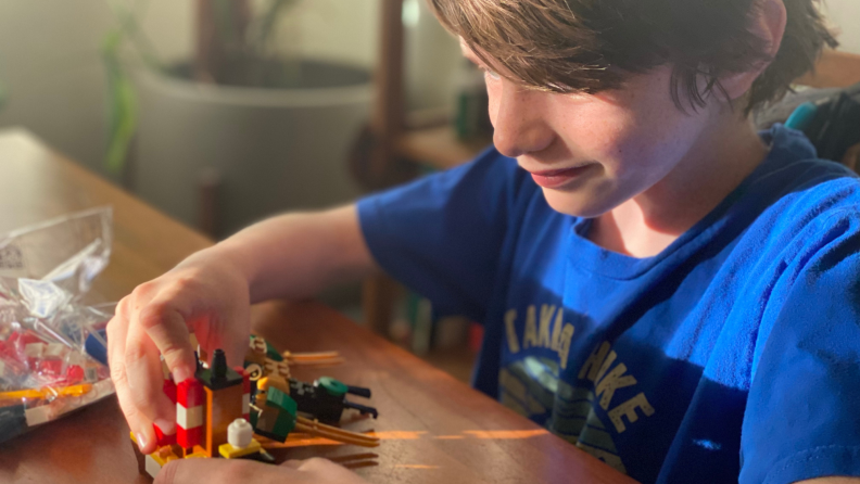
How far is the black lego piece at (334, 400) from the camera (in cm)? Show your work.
Opposite edges: (290, 396), (370, 390)
True size ≈ 5.8 cm
Size in the image = √((370 − 290)² + (396 − 390)²) = 80 px
Focal length ≈ 790 px
Depth = focal length × true size / size in the image = 790 × 5.8 / 80 = 57.3 cm
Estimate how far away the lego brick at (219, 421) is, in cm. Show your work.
Opposite edges: (215, 390), (215, 455)
True size ≈ 4.1 cm
Size in the image = 455 − 390 = 65 px
Depth = focal length × true size / size in the image = 790 × 4.1 / 65 = 49.8 cm
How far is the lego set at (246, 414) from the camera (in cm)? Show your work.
Opposite edges: (144, 470), (378, 438)
True size ≈ 15.1 cm
Size in the image = √((378 − 144)² + (470 − 438)²) = 236 px
Depth = focal length × true size / size in the image = 790 × 15.1 / 236 = 50.5 cm
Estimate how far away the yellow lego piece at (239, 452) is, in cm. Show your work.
Opposite edges: (219, 453), (261, 446)
True size ≈ 2.7 cm
Size in the image = √((261 − 219)² + (453 − 446)²) = 43 px
Depth = focal length × true size / size in the image = 790 × 2.7 / 43 = 49.6 cm
